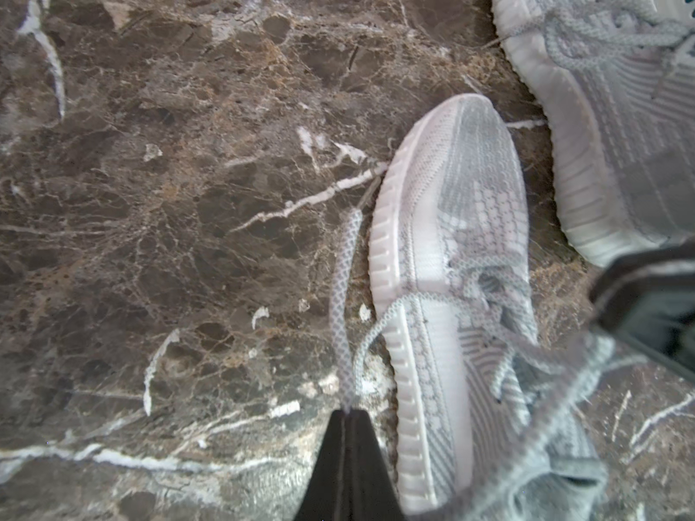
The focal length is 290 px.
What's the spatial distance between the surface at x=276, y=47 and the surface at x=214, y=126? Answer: ~0.061 m
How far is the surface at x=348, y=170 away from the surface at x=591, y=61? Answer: ~0.151 m
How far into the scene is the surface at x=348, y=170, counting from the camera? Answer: ~0.181 m
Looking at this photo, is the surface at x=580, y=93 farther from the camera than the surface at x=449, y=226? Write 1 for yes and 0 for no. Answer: 1
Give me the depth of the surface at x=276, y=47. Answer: ~0.176 m
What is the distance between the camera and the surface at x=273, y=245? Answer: ~0.168 m
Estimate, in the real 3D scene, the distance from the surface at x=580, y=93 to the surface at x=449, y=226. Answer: ~0.125 m
